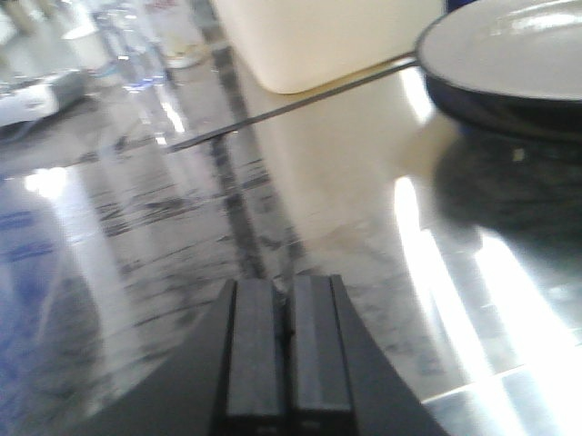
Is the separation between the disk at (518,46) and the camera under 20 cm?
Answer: No
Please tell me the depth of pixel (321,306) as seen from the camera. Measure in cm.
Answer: Close to 9.7 cm.
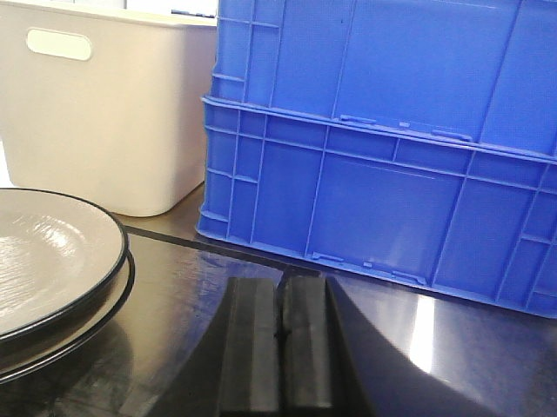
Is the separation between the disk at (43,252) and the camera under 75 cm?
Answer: Yes
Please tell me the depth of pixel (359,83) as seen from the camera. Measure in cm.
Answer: Close to 42.3 cm.
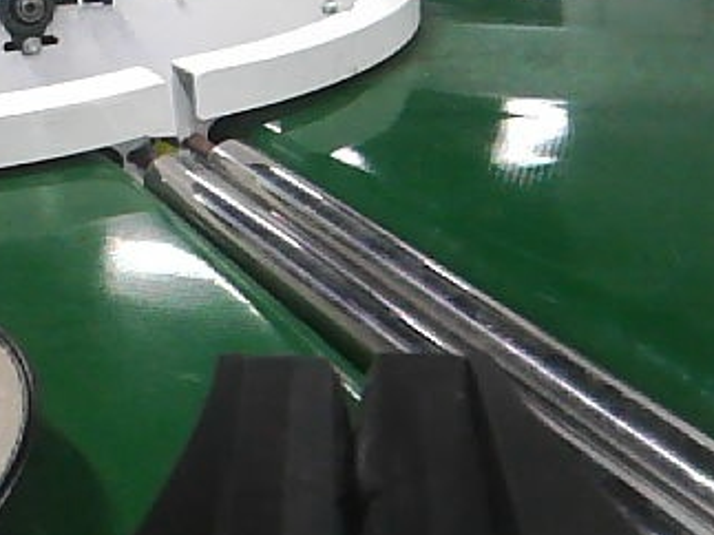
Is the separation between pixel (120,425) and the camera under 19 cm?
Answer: No
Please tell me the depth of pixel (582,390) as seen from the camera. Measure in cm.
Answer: Close to 42.1 cm.
